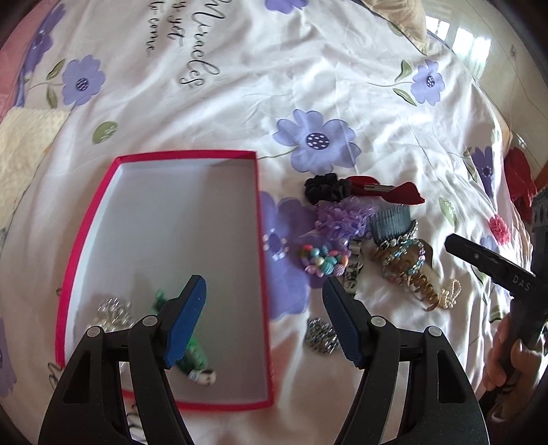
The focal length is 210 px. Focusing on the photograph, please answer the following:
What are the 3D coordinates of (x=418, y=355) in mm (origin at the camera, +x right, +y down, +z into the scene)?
(60, 50, 54)

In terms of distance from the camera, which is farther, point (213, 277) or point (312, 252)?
point (312, 252)

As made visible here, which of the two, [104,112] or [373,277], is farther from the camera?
[104,112]

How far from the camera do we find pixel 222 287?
0.637 feet

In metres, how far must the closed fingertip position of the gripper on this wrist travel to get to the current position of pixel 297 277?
0.103

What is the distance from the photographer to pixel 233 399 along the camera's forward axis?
132mm

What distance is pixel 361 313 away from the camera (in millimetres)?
78

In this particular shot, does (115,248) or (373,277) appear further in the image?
(373,277)

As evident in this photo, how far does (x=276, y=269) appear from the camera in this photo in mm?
218

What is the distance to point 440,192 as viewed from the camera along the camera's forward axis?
319 millimetres

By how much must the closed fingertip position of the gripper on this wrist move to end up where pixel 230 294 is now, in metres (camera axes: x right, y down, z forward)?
(-0.032, 0.030, 0.061)

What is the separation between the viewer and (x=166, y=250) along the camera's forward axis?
20.8 cm

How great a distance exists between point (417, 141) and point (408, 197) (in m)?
0.325

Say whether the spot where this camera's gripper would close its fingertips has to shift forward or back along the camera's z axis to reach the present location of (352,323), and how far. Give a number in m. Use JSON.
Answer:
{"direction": "back", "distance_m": 0.059}

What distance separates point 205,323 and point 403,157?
1.474 ft

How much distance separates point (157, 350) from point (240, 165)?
255 millimetres

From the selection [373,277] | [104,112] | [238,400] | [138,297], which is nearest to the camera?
[238,400]

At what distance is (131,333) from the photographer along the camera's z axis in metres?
0.062

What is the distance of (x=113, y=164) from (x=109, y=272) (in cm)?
15.8

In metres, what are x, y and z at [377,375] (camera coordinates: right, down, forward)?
(0.034, 0.045, 0.045)

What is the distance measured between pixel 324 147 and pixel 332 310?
1.036ft

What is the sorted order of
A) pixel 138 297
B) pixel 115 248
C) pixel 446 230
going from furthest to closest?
pixel 446 230 → pixel 115 248 → pixel 138 297

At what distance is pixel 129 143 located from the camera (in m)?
0.277

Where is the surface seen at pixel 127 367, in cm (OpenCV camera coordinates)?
(-12.4, 12.8, 13.0)

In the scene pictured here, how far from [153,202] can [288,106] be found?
0.975 ft

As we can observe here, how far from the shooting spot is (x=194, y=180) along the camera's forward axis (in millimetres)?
262

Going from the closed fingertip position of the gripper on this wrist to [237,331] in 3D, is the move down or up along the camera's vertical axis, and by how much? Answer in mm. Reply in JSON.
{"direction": "down", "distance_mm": 59}
